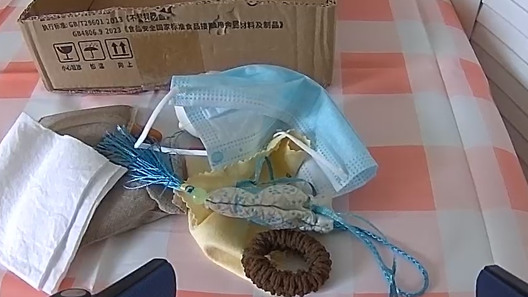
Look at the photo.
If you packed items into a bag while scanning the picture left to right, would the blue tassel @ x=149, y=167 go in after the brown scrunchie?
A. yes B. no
B. no
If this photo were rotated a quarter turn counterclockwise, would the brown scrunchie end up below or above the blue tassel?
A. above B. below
A. above
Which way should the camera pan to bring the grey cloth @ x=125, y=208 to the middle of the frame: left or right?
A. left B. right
A. left
